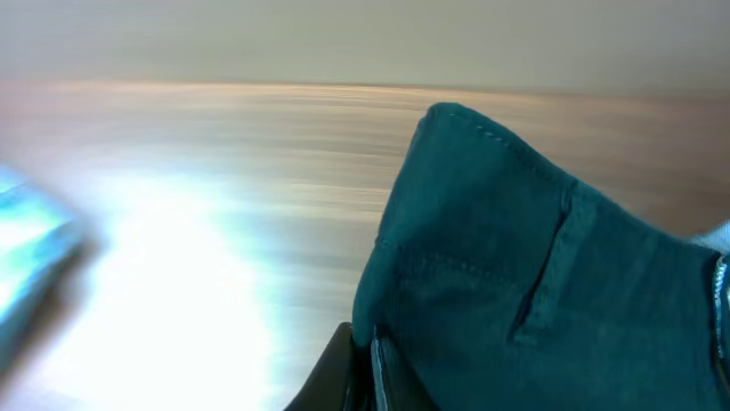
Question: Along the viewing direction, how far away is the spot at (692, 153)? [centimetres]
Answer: 37.4 centimetres.

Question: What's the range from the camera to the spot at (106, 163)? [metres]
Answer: 0.453 metres.

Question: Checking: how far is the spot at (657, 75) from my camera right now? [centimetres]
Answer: 38.2 centimetres.

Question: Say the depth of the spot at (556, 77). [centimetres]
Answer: 40.1 centimetres.

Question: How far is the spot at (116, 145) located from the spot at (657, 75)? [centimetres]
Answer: 62.6 centimetres.

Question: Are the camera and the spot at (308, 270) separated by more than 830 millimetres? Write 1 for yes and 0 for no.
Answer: 0

